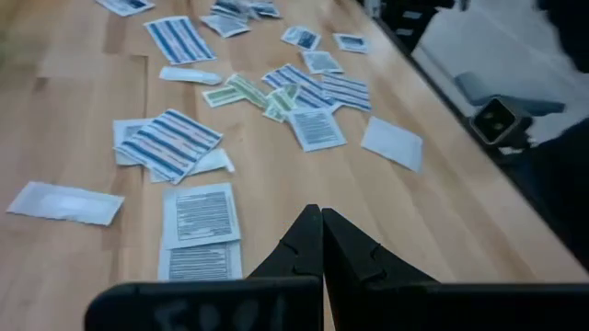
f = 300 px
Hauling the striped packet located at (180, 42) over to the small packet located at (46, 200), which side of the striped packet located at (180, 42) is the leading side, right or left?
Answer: Left.
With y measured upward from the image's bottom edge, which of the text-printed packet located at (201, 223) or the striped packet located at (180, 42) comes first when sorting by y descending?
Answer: The striped packet.
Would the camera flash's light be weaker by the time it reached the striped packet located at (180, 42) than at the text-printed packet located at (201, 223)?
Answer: Yes.
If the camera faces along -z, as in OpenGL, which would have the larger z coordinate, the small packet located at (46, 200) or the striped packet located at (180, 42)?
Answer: The small packet.
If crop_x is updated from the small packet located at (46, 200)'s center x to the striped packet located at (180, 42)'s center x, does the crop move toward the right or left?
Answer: Right.
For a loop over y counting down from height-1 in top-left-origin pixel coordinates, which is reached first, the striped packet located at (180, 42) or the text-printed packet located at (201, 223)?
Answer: The text-printed packet.
